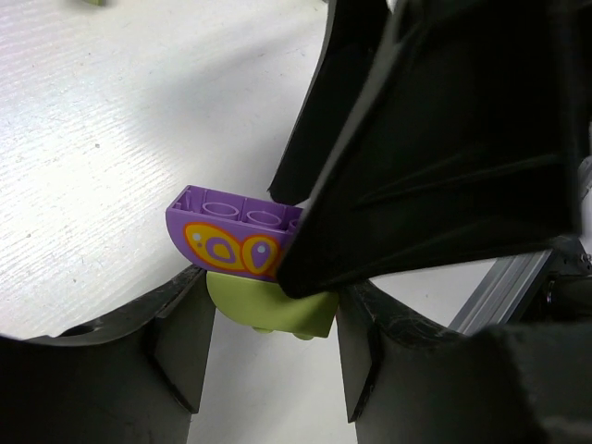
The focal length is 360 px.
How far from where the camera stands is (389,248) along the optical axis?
102mm

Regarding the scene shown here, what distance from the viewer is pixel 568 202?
78 millimetres

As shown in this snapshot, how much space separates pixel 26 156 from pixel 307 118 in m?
0.166

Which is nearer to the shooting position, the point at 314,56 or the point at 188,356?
the point at 188,356

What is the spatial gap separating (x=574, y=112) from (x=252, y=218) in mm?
98

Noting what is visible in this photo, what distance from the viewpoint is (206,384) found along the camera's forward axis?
0.784 ft

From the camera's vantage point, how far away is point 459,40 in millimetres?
72

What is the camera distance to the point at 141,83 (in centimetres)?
24.0

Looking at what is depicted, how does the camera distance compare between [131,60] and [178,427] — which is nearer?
[178,427]

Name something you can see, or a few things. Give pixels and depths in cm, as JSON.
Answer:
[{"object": "lime brick", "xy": [268, 305], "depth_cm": 12.9}]

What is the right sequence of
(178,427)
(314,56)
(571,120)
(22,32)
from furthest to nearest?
(314,56) > (22,32) > (178,427) > (571,120)

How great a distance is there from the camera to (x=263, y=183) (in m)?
0.275

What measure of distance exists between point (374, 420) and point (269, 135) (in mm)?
241

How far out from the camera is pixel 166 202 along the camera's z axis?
0.240m

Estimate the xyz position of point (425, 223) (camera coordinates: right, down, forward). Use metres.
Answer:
(0.037, -0.001, 0.098)

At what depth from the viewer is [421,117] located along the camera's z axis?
84 millimetres

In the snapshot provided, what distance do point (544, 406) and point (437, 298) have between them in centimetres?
34.8

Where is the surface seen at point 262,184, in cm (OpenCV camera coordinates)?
(-2.0, -3.1, 27.4)
